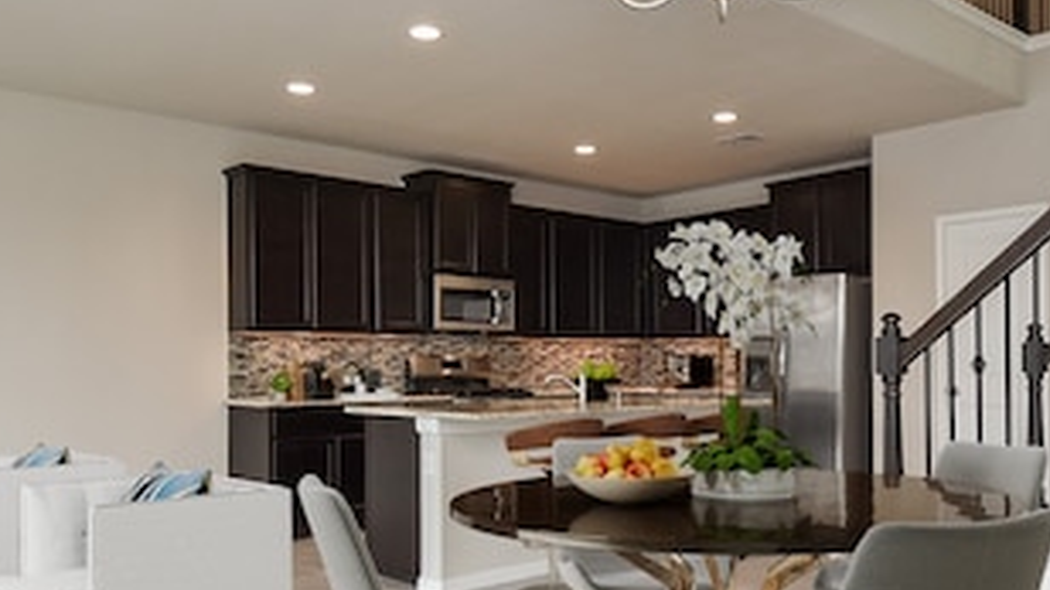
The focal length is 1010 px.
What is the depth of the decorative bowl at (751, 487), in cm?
228.5
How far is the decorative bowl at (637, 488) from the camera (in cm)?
221.5
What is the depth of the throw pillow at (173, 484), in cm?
335.9
